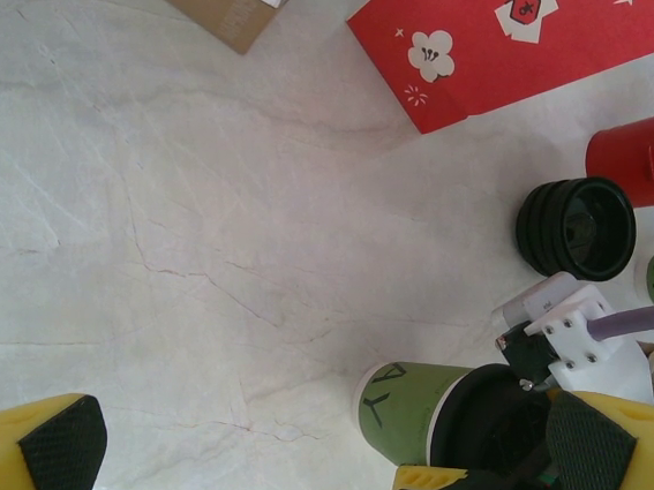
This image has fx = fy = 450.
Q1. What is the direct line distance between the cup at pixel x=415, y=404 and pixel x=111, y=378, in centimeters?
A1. Approx. 17.3 centimeters

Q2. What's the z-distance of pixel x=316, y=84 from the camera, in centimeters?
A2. Approx. 33.0 centimeters

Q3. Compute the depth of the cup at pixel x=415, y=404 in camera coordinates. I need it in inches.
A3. Approx. 10.2 inches

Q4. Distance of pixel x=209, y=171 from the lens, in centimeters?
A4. Approx. 28.7 centimeters

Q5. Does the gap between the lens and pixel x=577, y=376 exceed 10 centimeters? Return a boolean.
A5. True

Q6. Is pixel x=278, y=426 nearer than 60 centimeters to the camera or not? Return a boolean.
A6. True

